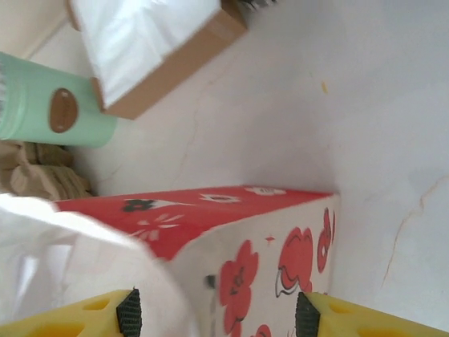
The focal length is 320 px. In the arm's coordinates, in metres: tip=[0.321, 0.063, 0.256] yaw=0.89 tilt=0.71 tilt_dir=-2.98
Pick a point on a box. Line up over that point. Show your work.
Box: pixel (225, 27)
Where the gripper would land: (355, 225)
Error right in the image: about -0.127 m
Error up in the image: about 0.206 m
Image right, in the arm's axes = (cos(yaw), sin(yaw)) = (cos(0.89), sin(0.89)) = (0.629, 0.777)
Image up, in the arm's axes = (-sin(yaw), cos(yaw)) = (-0.777, 0.629)
Move = error right * image right + error up * image up = -0.127 * (0.629, 0.777) + 0.206 * (-0.777, 0.629) = (-0.240, 0.031) m
Target = tip + move = (0.321, 0.063) + (-0.240, 0.031) = (0.081, 0.094) m
Length of the move = sqrt((-0.240)^2 + 0.031^2) = 0.242 m
Lined up already (within 0.02 m)? 0.242 >= 0.02, so no
